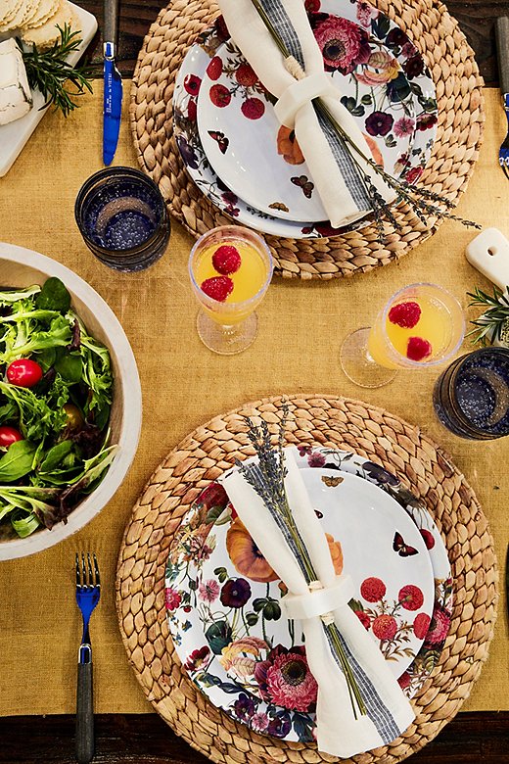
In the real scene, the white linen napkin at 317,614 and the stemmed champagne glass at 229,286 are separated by thirty centimetres, point to point.
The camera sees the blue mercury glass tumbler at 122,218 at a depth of ninety-nine centimetres.
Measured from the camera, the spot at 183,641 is ninety-two centimetres away.
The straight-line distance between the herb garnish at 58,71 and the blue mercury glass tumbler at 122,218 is fifteen centimetres.
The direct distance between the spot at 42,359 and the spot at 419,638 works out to forty-one centimetres.
